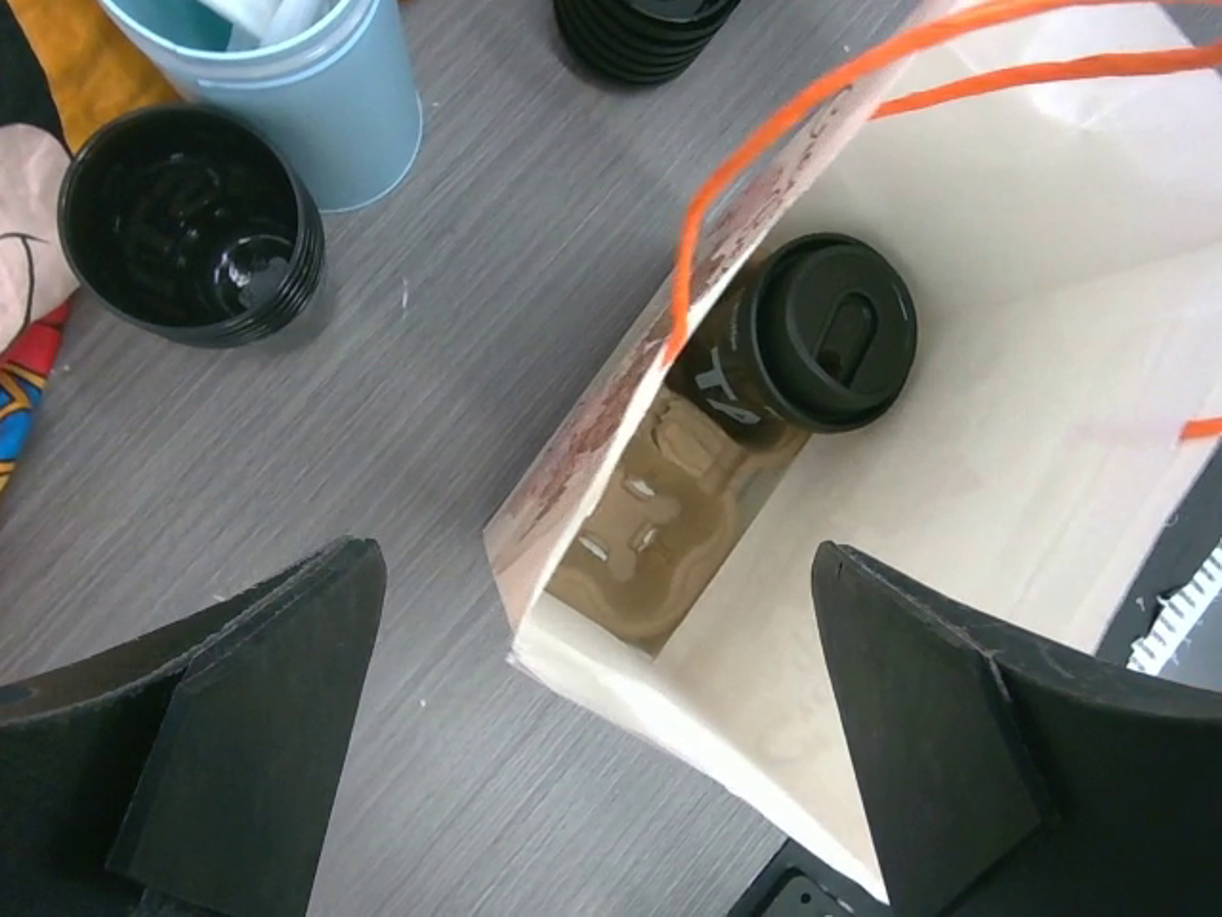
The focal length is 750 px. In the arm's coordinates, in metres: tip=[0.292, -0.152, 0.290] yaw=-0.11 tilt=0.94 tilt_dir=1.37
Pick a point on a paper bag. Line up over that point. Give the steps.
Paper bag: pixel (715, 663)
Going straight down, the gripper lands at: (538, 521)
Offset right in the picture ≈ 0.076 m
Offset up in the picture ≈ -0.063 m
Picture right, in the arm's axes = (cos(yaw), sin(yaw)) = (cos(-0.11), sin(-0.11)) = (0.994, -0.110)
Picture up, in the arm's axes = (-sin(yaw), cos(yaw)) = (0.110, 0.994)
Move = offset right * picture right + offset up * picture up = 0.076 * (0.994, -0.110) + (-0.063) * (0.110, 0.994) = (0.069, -0.071) m
Target = tip + move = (0.292, -0.152) + (0.069, -0.071) = (0.361, -0.223) m
Length of the move = sqrt(0.069^2 + (-0.071)^2) = 0.099 m
Lined up before moving (within 0.02 m)? 0.099 >= 0.02, so no
